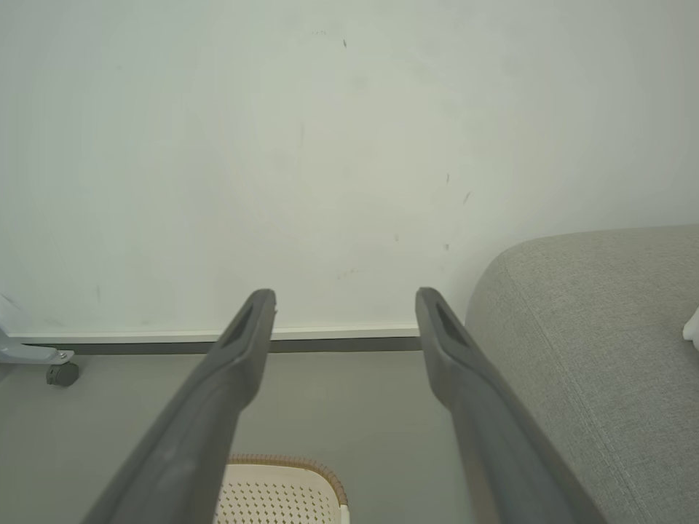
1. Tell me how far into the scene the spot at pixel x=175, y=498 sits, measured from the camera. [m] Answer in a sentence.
The camera sees the spot at pixel x=175, y=498 at a depth of 0.054 metres.
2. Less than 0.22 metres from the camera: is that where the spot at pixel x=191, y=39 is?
no
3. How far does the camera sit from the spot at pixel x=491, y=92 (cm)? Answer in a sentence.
From the viewpoint of this photo, the spot at pixel x=491, y=92 is 52.5 centimetres away.
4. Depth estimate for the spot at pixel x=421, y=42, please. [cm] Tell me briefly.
The spot at pixel x=421, y=42 sits 50.7 centimetres from the camera.
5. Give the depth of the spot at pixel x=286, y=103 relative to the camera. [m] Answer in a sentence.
The estimated depth of the spot at pixel x=286, y=103 from the camera is 0.566 metres.
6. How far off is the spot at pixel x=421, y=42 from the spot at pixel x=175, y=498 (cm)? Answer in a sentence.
The vector from the spot at pixel x=175, y=498 to the spot at pixel x=421, y=42 has a length of 58.4 centimetres.
